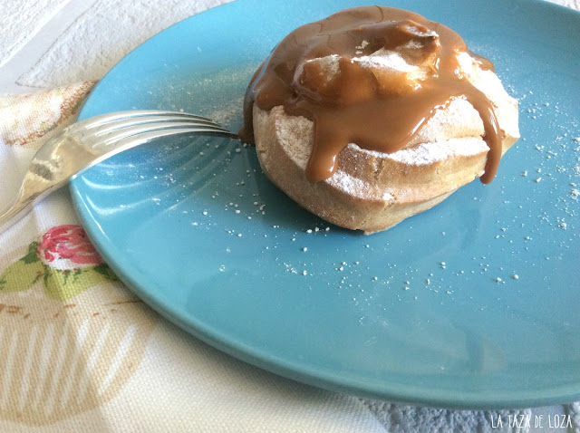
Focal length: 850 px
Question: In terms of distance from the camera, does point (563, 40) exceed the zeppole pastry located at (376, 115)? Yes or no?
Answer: yes

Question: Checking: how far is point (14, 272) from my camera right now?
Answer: Approximately 27.2 centimeters.

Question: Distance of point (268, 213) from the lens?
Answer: Close to 29.5 centimeters.

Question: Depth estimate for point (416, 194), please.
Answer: Somewhere near 28.3 centimeters.

